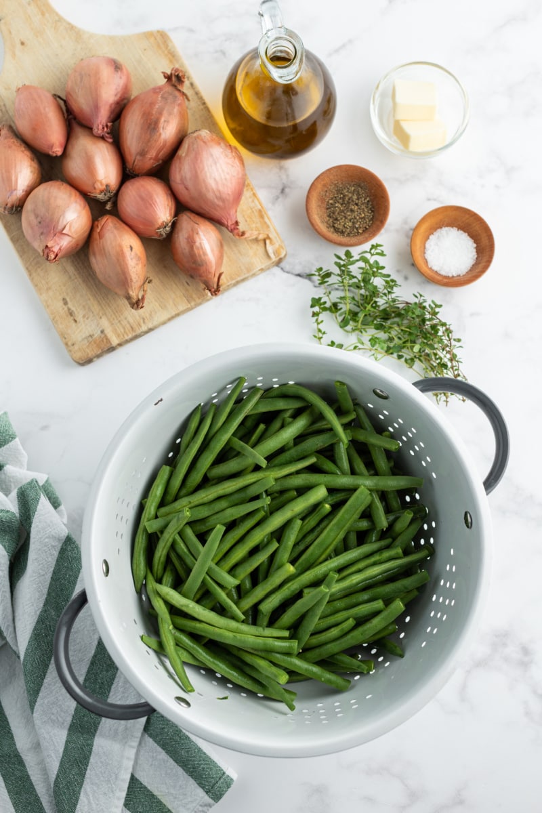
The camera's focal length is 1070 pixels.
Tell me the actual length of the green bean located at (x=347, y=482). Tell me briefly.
Somewhere around 4.0 inches.

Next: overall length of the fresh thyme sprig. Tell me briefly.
5.6 inches.

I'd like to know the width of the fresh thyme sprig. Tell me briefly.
Somewhere near 2.3 inches.

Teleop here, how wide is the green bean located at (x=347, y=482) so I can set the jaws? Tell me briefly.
Around 0.3 inches across.

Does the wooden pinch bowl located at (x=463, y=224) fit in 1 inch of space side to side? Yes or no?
no

